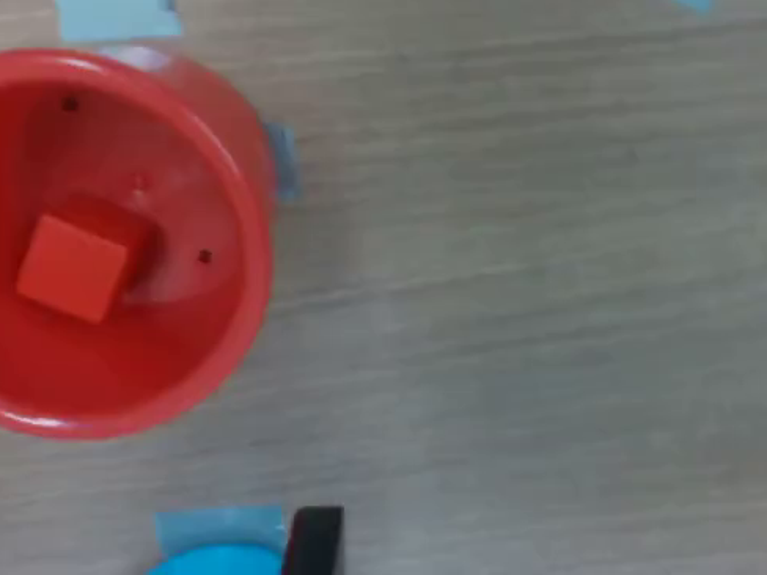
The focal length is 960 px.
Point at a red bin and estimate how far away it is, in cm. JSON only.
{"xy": [96, 194], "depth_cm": 28.8}
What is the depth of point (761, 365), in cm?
31.4
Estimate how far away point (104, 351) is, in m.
0.265
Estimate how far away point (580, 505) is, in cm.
32.9
